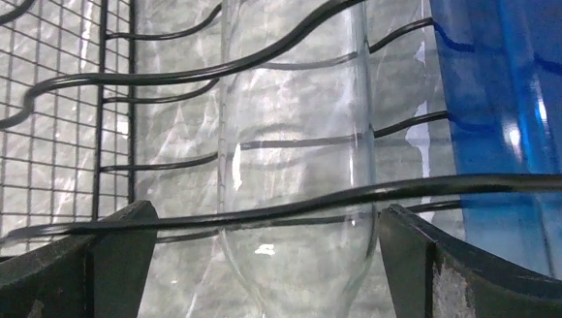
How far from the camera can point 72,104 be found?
0.291 meters

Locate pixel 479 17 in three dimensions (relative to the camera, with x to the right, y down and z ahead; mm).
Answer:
(88, -62, 185)

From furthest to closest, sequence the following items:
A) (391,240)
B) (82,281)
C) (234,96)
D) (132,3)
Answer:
(132,3) → (234,96) → (391,240) → (82,281)

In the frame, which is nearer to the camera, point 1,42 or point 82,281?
point 82,281

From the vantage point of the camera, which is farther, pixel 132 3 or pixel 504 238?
pixel 132 3

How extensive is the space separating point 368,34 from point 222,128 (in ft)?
0.300

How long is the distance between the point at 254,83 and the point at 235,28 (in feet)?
0.124

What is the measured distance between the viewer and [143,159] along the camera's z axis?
256 millimetres

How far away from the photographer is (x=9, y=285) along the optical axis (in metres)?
0.076

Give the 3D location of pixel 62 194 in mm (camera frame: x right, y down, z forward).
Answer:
(-146, 24, 281)

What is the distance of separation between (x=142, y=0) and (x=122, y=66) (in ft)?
0.150

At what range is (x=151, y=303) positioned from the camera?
0.237 meters

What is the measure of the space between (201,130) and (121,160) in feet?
0.196

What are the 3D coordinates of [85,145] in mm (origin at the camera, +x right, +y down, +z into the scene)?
(-130, -9, 279)

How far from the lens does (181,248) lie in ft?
0.769

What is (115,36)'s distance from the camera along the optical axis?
0.885 ft

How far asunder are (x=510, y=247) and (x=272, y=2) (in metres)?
0.169

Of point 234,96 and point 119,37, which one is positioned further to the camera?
point 119,37

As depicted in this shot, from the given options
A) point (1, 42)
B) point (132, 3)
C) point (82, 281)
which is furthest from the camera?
point (1, 42)

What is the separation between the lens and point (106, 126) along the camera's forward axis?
10.74 inches

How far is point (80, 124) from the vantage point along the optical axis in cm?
28.4

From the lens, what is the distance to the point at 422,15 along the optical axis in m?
0.197

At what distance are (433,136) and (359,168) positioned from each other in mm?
36
